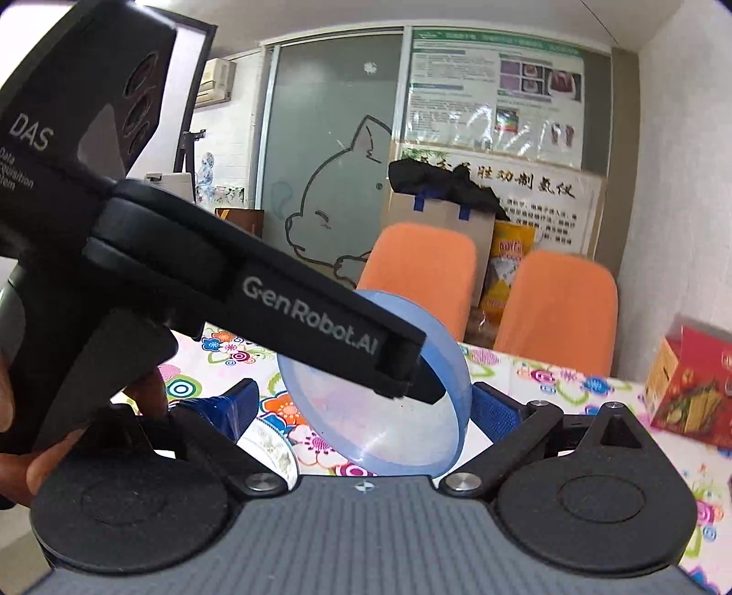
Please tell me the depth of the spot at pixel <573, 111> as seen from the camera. 1.05 m.
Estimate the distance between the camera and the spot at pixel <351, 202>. 1.62 m.
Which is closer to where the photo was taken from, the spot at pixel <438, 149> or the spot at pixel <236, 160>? The spot at pixel <438, 149>.
